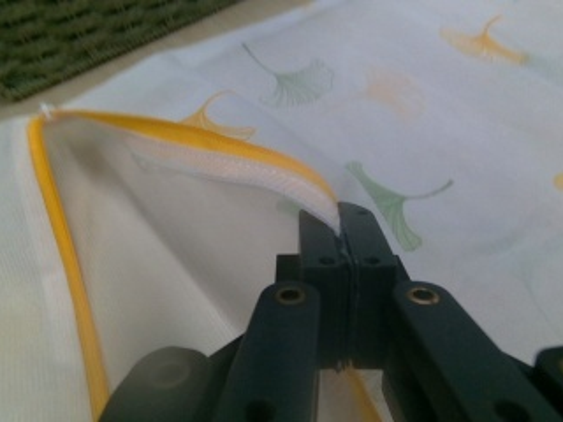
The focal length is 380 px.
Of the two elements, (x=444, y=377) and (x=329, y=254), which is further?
(x=329, y=254)

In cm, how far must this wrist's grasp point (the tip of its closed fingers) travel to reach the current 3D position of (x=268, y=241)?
6.0

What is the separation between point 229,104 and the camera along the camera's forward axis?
224 millimetres

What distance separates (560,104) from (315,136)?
0.137 m

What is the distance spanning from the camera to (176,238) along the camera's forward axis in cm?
17.5

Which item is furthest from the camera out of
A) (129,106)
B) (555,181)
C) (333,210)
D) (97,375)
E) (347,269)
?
(129,106)

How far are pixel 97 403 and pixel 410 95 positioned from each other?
210mm

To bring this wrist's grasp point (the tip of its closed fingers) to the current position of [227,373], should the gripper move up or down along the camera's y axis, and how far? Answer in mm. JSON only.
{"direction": "down", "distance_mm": 17}

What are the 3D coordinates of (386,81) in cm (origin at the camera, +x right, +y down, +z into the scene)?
(6.2, -7.7, 22.4)

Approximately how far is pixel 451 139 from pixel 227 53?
15.0 centimetres

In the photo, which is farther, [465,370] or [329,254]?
[329,254]

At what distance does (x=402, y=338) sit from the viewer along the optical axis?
64mm

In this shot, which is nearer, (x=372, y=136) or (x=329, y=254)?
(x=329, y=254)

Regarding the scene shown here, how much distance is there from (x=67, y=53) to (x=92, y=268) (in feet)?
0.486

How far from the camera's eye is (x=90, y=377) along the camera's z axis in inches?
5.73

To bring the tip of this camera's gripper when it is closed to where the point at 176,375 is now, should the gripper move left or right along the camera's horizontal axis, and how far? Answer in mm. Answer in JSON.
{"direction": "left", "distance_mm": 29}

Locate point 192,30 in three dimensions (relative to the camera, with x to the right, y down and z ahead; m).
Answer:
(-0.062, -0.126, 0.269)

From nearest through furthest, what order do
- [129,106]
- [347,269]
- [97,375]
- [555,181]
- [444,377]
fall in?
[444,377] → [347,269] → [97,375] → [555,181] → [129,106]

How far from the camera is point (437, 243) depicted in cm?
16.4

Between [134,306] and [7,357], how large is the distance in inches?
1.97

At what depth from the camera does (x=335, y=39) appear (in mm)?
249

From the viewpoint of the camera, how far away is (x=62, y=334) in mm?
155

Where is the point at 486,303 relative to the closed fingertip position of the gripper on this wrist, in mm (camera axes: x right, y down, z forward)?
(68, 28, 36)

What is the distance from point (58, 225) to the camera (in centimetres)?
18.2

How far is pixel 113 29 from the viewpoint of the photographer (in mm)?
245

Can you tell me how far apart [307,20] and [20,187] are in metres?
0.203

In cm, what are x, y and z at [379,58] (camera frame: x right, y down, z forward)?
(6.1, -9.5, 23.6)
